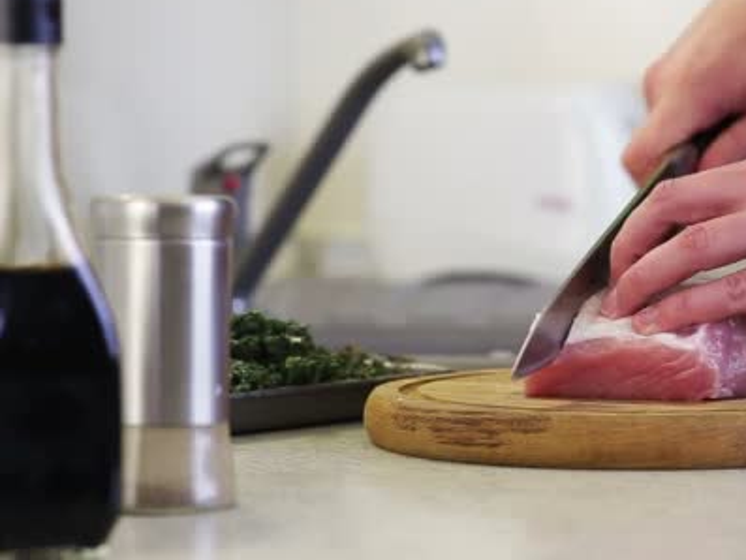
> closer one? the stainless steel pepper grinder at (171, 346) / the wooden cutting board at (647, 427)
Looks like the stainless steel pepper grinder.
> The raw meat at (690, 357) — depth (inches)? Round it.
The raw meat at (690, 357) sits about 52 in away.
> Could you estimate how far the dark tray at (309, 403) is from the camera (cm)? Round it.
I'd estimate 137 cm.
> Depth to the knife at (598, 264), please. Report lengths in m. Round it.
Roughly 1.43 m from the viewpoint.
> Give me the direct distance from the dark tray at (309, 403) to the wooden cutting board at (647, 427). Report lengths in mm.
Straight line: 222 mm.
